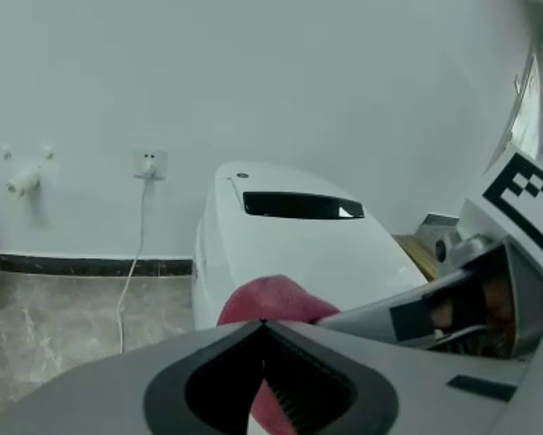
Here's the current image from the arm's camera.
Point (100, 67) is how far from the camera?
The camera is 32.7 centimetres from point (100, 67).
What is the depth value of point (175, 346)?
It's 7.1 centimetres away.
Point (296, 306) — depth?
The camera is 13.2 centimetres from point (296, 306).
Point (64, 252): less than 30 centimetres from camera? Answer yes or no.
no
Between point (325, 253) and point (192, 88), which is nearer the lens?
Point (325, 253) sits closer.
